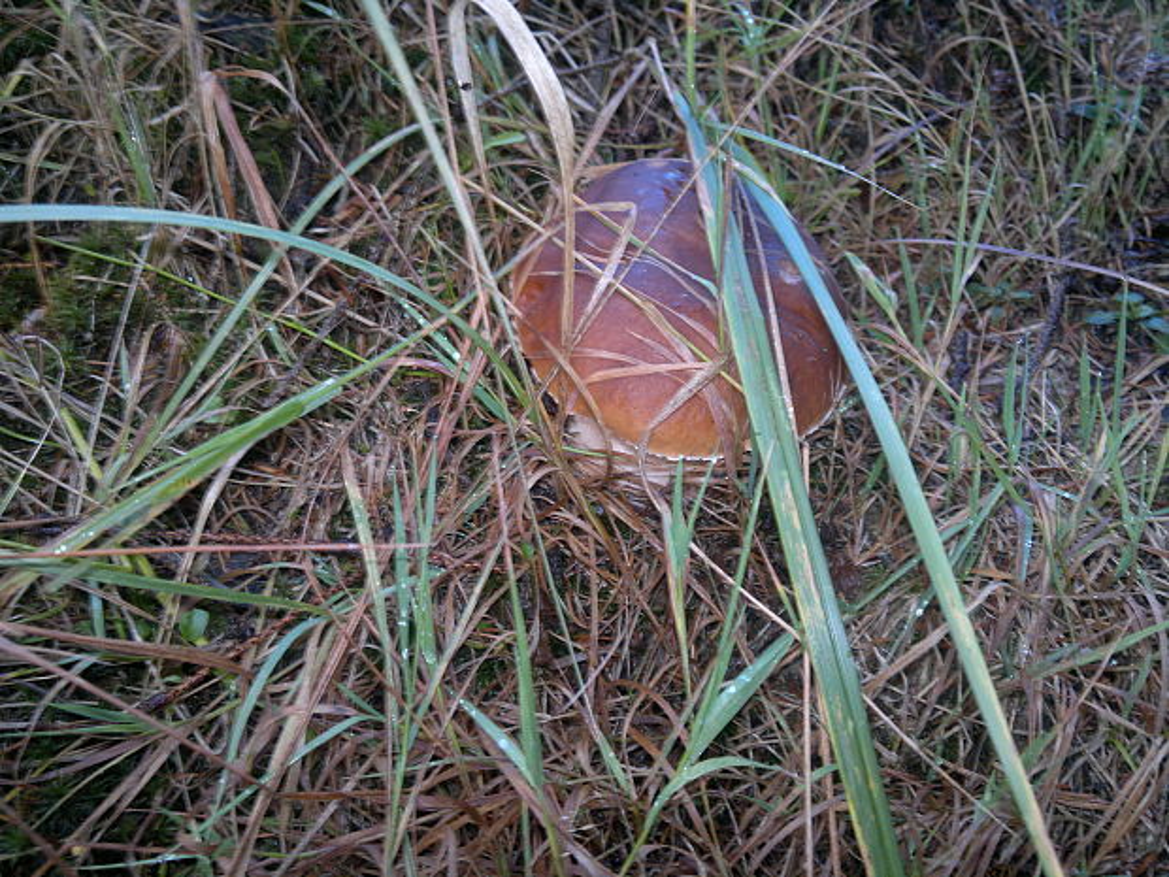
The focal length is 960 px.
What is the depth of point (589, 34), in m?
0.491
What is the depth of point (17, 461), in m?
0.333
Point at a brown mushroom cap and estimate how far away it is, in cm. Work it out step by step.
Location: (666, 317)
Endpoints: (538, 249), (828, 408)
Size in pixels = sqrt((828 - 538)**2 + (408 - 249)**2) = 331 px
Real size ~ 12.5 cm
Depth = focal length * real size / size in pixels = 960 * 12.5 / 331 = 36.3 cm
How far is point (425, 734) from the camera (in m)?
0.320
